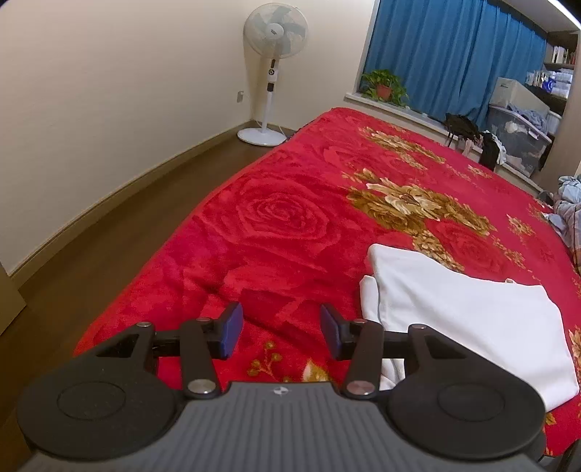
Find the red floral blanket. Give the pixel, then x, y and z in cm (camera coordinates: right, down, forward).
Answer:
(283,225), at (0.0, -2.7, 41.6)

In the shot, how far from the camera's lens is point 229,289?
0.298m

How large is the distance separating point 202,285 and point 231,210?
0.534 feet

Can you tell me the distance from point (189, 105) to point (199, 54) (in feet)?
1.048

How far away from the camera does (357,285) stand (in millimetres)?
345

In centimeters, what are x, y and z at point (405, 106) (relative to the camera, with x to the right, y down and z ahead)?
(115.9, -130.4, 215.6)

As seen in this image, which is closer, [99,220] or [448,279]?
[448,279]

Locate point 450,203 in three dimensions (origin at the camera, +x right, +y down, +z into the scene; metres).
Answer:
(0.483, -0.115, 0.672)

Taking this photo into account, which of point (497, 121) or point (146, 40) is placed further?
point (497, 121)

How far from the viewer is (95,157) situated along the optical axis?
897 mm

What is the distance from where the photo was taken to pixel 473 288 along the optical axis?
0.357 metres

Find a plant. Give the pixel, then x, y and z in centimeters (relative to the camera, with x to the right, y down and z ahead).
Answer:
(385, 87), at (88.3, -134.9, 195.3)

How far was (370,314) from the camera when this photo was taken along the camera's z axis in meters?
0.292

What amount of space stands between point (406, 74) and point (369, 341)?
9.182 feet

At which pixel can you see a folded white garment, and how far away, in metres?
(468, 320), 0.284 metres

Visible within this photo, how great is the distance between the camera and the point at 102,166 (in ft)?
3.121

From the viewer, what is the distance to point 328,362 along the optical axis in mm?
256

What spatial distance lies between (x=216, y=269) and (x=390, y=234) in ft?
1.032

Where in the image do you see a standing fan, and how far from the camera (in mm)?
[272,69], 1686 mm

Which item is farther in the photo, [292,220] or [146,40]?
[146,40]

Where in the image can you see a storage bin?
[516,142]

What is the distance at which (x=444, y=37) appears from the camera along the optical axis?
1.659 metres
